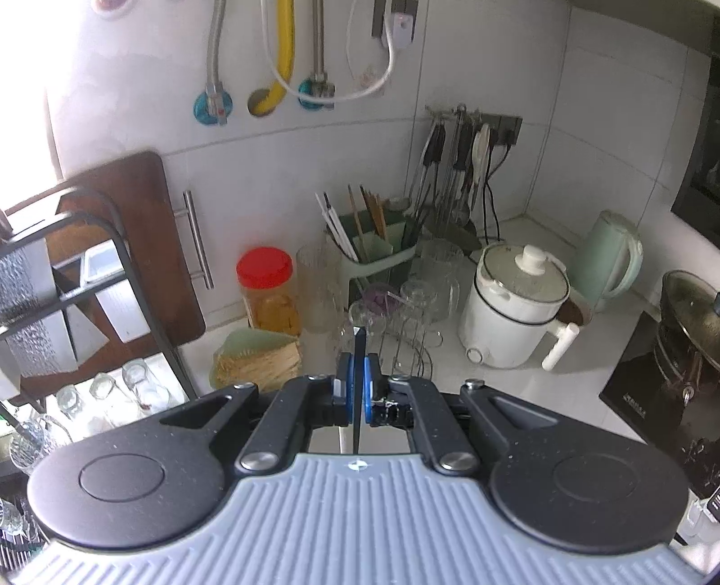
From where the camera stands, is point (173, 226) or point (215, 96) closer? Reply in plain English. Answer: Point (215, 96) is nearer.
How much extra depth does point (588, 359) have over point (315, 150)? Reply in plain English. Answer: About 88 millimeters.
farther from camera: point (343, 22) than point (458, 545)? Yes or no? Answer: Yes
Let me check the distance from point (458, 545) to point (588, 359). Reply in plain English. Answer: That's roughly 778 millimeters.
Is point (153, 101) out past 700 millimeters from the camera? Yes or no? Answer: No
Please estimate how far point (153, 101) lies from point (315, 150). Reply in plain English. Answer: They're about 279 millimeters apart.
